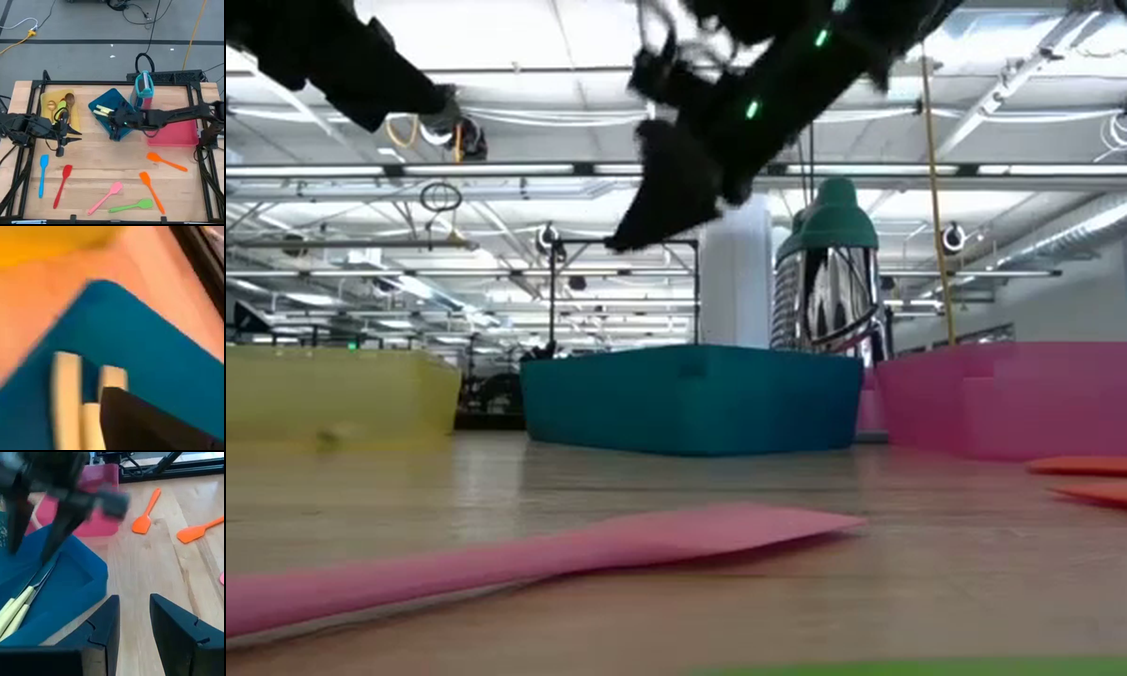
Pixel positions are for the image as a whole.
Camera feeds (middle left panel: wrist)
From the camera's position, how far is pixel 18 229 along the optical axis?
28.1 cm

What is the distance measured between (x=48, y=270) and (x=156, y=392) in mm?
127

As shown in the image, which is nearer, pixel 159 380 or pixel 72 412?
pixel 72 412

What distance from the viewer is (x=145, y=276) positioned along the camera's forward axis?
38.5cm

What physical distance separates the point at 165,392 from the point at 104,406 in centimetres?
20.9

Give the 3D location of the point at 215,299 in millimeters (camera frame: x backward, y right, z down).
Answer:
(-409, 90, -35)

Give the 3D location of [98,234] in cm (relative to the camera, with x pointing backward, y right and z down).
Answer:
(-35.8, -1.2, -8.9)

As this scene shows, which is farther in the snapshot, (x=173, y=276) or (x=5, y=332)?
(x=173, y=276)

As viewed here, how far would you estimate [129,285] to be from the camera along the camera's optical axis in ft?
1.211

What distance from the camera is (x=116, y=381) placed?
11.65 inches

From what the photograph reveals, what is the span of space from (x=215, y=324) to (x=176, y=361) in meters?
0.101

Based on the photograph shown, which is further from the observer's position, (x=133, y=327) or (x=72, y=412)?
(x=133, y=327)

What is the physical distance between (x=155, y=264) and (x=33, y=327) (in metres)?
0.152

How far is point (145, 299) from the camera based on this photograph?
371mm

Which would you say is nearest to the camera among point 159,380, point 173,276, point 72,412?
point 72,412

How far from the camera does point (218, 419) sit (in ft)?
1.022

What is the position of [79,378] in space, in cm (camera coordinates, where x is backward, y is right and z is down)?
(-28.7, -2.3, 2.8)

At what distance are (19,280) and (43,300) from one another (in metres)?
0.025

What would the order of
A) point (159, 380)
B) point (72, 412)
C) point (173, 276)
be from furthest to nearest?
point (173, 276)
point (159, 380)
point (72, 412)

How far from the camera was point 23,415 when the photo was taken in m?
0.258

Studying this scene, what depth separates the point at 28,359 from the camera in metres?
0.270

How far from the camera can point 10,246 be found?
29.4 centimetres

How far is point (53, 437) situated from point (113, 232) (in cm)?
19.5
